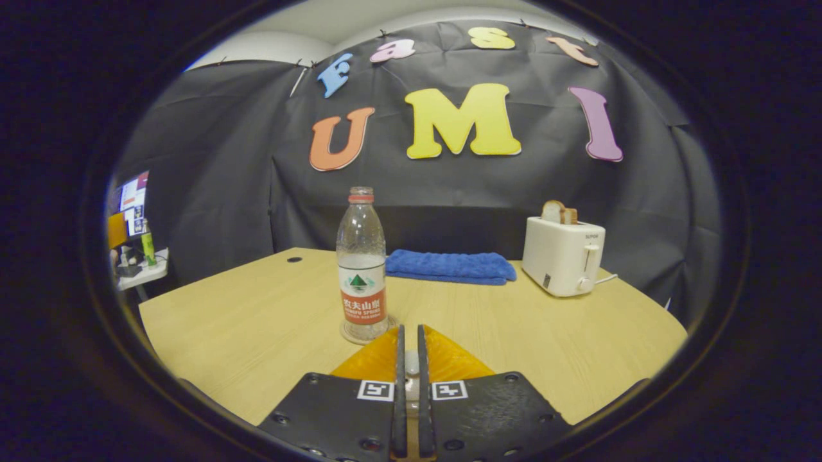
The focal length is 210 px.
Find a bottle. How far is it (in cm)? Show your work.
Position in the image: (361, 238)
Edge pixels: (337, 265), (384, 263)
Size in the image = √((384 − 337)² + (265 − 263)²) = 47 px
Actual size ≈ 5.7 cm
Depth = focal length × actual size / size in the image = 210 × 5.7 / 47 = 25.5 cm
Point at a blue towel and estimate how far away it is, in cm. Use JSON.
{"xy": [480, 268], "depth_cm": 53.4}
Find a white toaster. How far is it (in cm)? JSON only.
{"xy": [563, 246], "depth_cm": 34.1}
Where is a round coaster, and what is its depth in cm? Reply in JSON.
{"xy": [347, 334], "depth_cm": 27.8}
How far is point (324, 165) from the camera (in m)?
0.76
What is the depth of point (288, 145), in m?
0.72
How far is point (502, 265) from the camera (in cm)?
54.4
